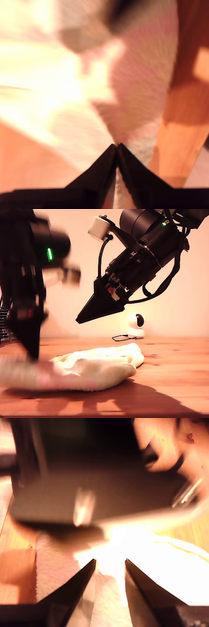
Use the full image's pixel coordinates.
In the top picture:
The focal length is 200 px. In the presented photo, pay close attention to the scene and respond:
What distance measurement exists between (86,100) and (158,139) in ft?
0.228

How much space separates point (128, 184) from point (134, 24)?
0.366 feet

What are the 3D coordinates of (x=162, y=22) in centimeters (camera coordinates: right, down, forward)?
(4.2, -6.0, 14.4)

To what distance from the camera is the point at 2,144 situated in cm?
18.5

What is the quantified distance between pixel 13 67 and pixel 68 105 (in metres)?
0.055

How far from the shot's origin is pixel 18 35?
0.158m

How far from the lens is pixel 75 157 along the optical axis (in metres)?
0.180

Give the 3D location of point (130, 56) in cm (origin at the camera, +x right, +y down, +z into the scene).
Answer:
(2.0, -3.7, 15.3)

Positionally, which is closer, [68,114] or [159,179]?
[159,179]

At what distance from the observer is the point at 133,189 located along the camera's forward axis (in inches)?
3.08

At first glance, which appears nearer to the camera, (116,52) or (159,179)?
(159,179)

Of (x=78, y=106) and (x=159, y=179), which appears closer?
(x=159, y=179)

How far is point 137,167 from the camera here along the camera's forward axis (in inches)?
3.75

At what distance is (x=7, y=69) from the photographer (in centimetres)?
16.8

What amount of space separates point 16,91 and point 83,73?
0.061 m

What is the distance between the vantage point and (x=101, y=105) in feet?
0.536

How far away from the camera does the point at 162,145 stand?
16.8 centimetres
